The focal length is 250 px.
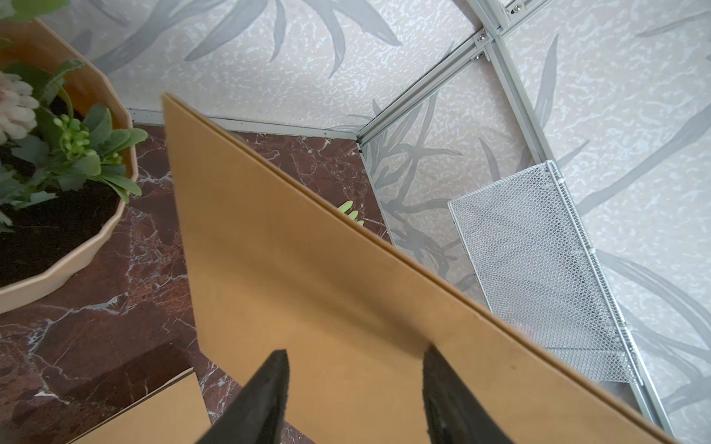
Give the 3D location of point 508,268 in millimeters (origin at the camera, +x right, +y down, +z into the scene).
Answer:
(342, 98, 551)

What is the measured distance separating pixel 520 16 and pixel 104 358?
0.798 meters

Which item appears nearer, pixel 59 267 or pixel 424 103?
pixel 59 267

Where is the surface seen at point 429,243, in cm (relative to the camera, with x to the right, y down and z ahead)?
(21.1, 5.9, 69.3)

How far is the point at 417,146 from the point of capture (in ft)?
2.209

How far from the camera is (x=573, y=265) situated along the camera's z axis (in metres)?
0.471

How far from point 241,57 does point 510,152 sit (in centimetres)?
54.0

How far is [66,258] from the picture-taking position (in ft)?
0.485

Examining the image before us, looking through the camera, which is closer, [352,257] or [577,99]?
[352,257]

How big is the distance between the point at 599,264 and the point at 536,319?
0.154 meters

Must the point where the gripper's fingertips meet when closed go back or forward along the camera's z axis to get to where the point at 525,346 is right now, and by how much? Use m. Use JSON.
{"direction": "back", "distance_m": 0.021}

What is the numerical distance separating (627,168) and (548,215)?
0.132 meters

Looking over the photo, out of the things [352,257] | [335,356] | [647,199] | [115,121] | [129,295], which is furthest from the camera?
[647,199]

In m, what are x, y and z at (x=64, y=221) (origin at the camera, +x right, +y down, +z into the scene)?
(-0.223, 0.000, 0.191)

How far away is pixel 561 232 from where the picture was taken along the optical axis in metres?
0.475

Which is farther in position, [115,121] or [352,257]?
[115,121]

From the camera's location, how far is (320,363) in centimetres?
13.8

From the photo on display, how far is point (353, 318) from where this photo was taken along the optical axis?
4.14 inches

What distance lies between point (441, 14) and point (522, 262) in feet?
1.578

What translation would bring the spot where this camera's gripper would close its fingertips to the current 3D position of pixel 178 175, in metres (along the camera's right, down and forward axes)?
(-0.082, -0.070, 0.021)

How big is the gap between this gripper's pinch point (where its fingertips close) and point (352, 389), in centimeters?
5.3

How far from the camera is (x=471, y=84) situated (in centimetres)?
56.0

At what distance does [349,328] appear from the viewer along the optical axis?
11.0 cm

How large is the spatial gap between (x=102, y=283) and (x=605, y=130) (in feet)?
2.555

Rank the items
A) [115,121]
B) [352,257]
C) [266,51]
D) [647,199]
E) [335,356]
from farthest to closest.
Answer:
[647,199] → [266,51] → [115,121] → [335,356] → [352,257]

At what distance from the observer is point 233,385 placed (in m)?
0.341

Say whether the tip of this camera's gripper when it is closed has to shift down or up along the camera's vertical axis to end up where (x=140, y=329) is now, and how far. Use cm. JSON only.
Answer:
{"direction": "down", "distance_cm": 7.0}
